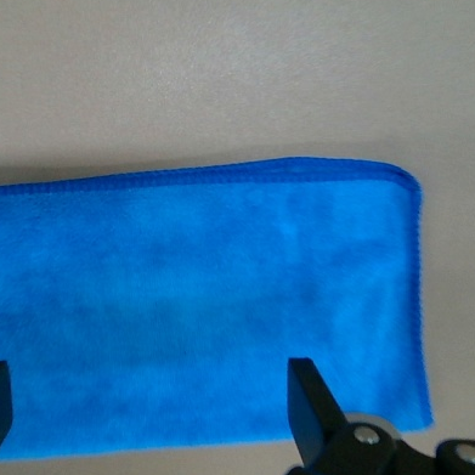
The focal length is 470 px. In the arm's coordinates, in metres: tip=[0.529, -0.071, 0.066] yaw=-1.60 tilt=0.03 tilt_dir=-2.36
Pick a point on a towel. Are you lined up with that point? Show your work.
Towel: at (146, 301)
Spot straight below the gripper: (154, 292)
Error right in the picture ≈ -0.004 m
Error up in the picture ≈ -0.005 m
Picture right, in the arm's axes = (cos(yaw), sin(yaw)) = (cos(-1.60), sin(-1.60)) = (-0.029, -1.000)
Picture up, in the arm's axes = (-sin(yaw), cos(yaw)) = (1.000, -0.029)
Move = error right * picture right + error up * picture up = -0.004 * (-0.029, -1.000) + (-0.005) * (1.000, -0.029) = (-0.005, 0.004) m
Goal = tip + move = (0.529, -0.071) + (-0.005, 0.004) = (0.524, -0.067) m
Distance to move = sqrt((-0.005)^2 + 0.004^2) = 0.006 m
Lined up (within 0.02 m)? 0.006 < 0.02, so yes
